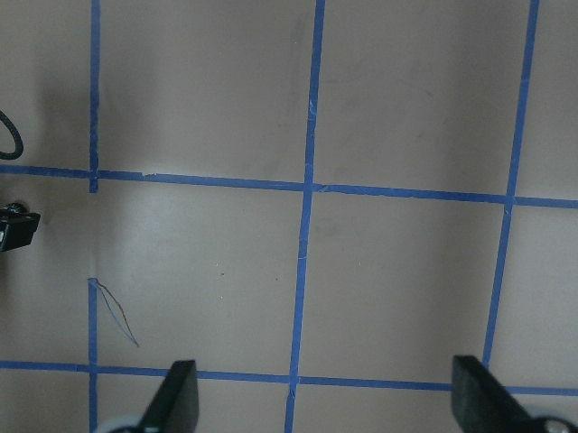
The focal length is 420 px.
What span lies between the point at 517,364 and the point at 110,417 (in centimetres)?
51.8

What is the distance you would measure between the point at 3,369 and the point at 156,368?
0.190 meters

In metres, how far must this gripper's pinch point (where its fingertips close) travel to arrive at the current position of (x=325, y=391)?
0.404

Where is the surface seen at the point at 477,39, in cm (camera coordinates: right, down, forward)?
(20.8, -19.8, 46.8)

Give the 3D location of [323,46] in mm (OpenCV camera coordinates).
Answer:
(36, -189, 465)

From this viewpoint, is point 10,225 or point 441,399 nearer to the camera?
point 10,225

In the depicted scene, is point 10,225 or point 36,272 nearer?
point 10,225

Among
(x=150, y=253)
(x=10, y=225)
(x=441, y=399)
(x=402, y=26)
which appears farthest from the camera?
(x=441, y=399)

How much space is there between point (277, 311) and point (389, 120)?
0.262 metres

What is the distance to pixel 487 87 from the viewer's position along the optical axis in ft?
1.562

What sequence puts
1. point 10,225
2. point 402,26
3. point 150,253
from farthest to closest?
point 150,253, point 402,26, point 10,225

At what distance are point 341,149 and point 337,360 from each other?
0.852 ft

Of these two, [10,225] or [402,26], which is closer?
[10,225]

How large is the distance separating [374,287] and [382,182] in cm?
12.7

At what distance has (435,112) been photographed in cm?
47.9

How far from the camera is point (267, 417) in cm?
53.2

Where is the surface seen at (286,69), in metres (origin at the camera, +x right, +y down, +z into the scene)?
(-0.005, -0.164, 0.468)

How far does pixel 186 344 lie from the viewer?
51.5cm

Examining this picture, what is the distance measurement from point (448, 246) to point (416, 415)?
223 mm

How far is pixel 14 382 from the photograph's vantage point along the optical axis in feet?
1.702

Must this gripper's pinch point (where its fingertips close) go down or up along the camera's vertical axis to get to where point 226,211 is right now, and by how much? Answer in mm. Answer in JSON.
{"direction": "up", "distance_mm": 64}

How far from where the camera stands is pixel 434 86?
0.475 metres

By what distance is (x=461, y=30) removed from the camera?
46.6 centimetres

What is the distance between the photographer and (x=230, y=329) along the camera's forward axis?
0.514 metres

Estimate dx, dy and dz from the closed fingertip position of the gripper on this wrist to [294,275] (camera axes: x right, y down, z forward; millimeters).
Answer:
(-7, 13, 345)

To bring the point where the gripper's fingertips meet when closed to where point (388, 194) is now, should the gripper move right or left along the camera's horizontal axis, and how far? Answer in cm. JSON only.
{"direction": "right", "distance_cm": 10.3}

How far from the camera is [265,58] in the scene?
0.466 meters
